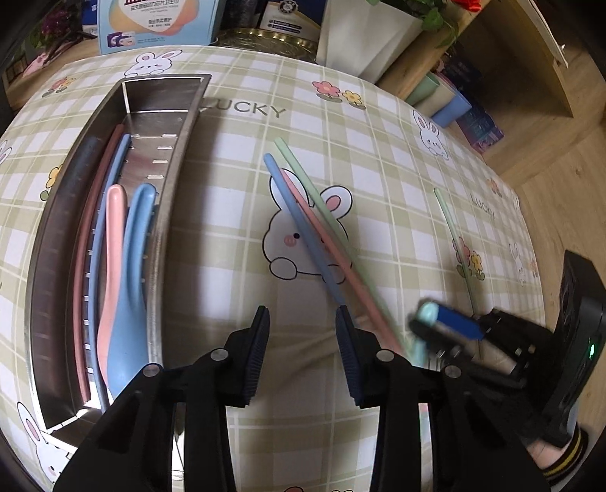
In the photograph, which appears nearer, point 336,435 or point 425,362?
point 336,435

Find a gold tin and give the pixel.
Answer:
(264, 39)

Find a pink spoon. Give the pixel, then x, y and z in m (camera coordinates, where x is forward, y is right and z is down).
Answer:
(112, 242), at (0.114, -0.122, -0.006)

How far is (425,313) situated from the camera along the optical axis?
17.3 cm

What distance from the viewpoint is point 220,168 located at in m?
0.168

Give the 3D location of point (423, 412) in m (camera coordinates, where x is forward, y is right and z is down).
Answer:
(0.146, 0.107, 0.141)

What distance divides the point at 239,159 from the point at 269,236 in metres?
0.073

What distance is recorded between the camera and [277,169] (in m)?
0.185

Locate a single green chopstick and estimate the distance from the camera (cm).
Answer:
(452, 231), 24.7 cm

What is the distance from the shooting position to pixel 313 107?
23.8 centimetres

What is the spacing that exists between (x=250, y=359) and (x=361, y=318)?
0.110m

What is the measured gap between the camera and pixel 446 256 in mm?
224

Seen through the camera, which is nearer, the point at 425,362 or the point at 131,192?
the point at 131,192

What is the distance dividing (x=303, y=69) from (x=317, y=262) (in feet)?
0.986

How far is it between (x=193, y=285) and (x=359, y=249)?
0.416 ft

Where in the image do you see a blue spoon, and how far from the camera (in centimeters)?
(132,265), 11.4 centimeters

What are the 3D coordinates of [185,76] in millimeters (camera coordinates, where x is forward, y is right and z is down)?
(144, -103, -156)

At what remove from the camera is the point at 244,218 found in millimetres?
161

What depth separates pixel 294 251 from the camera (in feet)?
0.541

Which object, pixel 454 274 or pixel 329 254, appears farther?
pixel 454 274

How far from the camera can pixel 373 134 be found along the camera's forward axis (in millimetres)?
257

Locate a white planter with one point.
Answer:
(363, 41)

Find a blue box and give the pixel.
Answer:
(159, 22)
